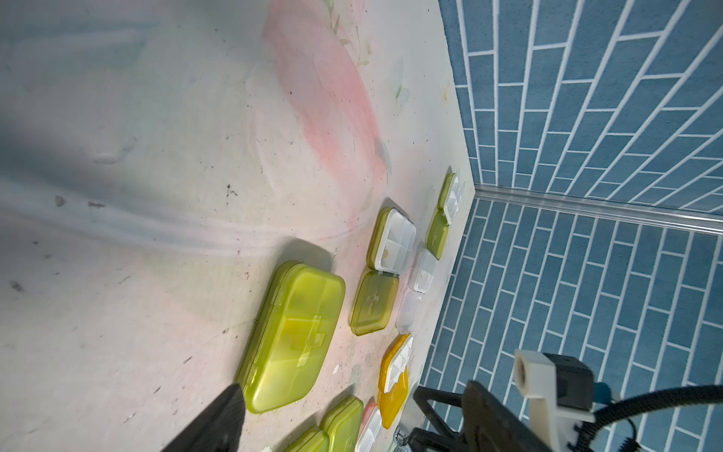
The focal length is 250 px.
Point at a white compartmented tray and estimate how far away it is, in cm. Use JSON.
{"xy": [392, 253], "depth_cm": 29.5}
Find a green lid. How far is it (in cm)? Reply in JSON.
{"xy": [292, 333], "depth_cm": 17.9}
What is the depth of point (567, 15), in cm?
28.6
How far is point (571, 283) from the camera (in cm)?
66.7
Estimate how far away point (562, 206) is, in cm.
69.6
